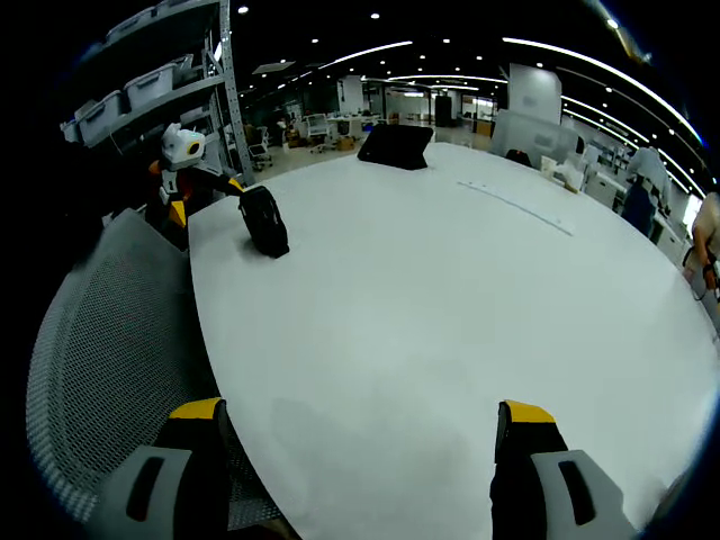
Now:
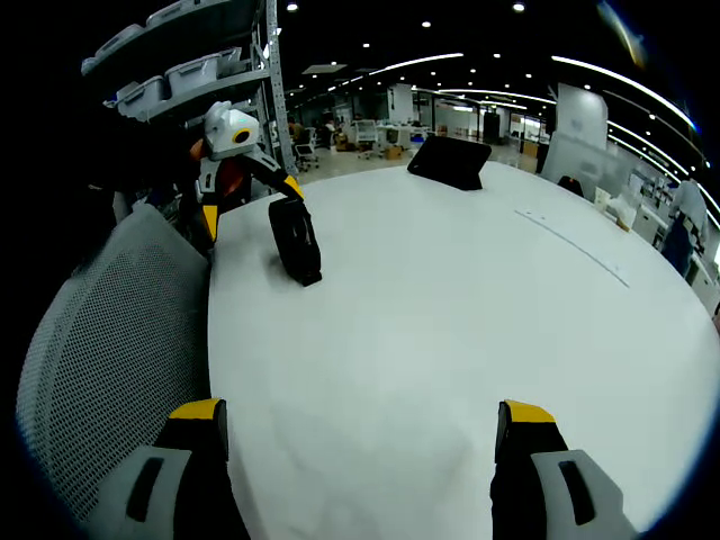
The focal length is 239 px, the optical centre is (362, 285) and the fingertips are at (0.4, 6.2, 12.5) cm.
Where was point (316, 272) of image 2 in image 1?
[284, 245]
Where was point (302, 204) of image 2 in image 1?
[267, 191]
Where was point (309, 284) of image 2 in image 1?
[280, 256]
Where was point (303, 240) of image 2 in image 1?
[271, 220]
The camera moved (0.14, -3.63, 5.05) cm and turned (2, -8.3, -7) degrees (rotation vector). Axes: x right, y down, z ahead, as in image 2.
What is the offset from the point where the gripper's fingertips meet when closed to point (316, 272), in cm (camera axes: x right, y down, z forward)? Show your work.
Match in image 1: (284, 245)
Lens distortion: too large to triangulate
Estimated depth ≈ 27.7 cm
Right of the camera = (x - centre x) * depth / focal length = (316 - 362) * 27.7 / 239 = -5.3 cm
Down from the camera = (y - centre y) * depth / focal length = (272 - 285) * 27.7 / 239 = -1.5 cm
Offset = (right, down, depth) - fingertips = (-5.3, -1.5, 27.7) - (0.4, 6.2, 12.5) = (-5.7, -7.7, 15.2) cm
Between the fingers? no
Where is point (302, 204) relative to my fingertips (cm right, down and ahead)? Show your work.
Match in image 1: (267, 191)
Lens distortion: too large to triangulate
Estimated depth ≈ 26.2 cm
Right of the camera ≈ -7.1 cm
Down from the camera ≈ -9.5 cm
Offset = (right, down, depth) - fingertips = (-7.1, -9.5, 26.2) - (0.4, 6.2, 12.5) = (-7.5, -15.7, 13.7) cm
Between the fingers? no
